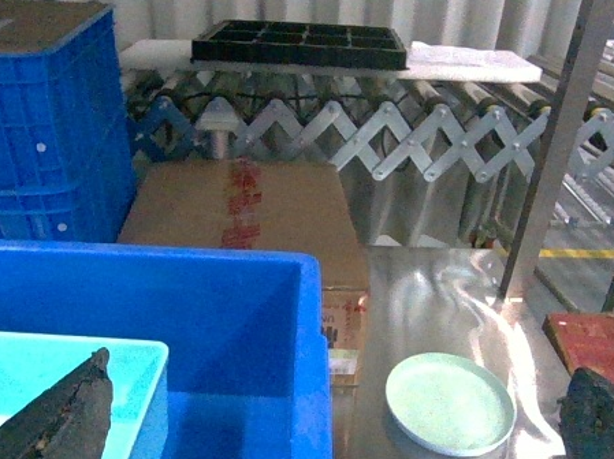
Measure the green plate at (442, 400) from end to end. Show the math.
Physical size ≈ 18.0 cm
Endpoints: (393, 371), (504, 437)
Apparent size = √((504 − 393)² + (437 − 371)²) = 129 px
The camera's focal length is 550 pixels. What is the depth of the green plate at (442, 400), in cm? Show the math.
Depth = focal length × physical size ÷ apparent size = 550 × 18.0 ÷ 129 = 76.7 cm
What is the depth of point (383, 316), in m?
0.968
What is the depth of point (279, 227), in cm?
88.8
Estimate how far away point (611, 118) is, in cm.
111.5
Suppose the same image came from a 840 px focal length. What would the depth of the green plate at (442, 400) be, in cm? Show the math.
Depth = focal length × physical size ÷ apparent size = 840 × 18.0 ÷ 129 = 117.2 cm
